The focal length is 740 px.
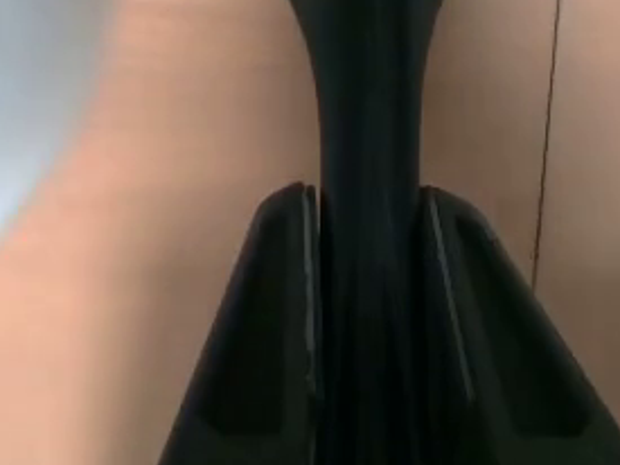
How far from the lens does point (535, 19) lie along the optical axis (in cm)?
19.7

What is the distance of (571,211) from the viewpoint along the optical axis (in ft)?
0.57

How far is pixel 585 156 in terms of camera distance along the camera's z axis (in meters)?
0.18

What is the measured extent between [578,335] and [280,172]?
81 millimetres

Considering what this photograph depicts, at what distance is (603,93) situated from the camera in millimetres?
185

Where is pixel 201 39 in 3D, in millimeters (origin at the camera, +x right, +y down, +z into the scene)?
(-31, -54, 206)

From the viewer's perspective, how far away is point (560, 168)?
0.582ft

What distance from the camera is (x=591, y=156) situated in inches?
7.00

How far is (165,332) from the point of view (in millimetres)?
172

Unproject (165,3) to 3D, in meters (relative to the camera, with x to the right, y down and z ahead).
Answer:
(-0.042, -0.066, 0.211)

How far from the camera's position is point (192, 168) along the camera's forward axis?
0.19 metres

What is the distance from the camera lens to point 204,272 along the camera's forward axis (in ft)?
0.58

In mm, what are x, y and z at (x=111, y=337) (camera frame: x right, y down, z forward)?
(-47, 25, 173)
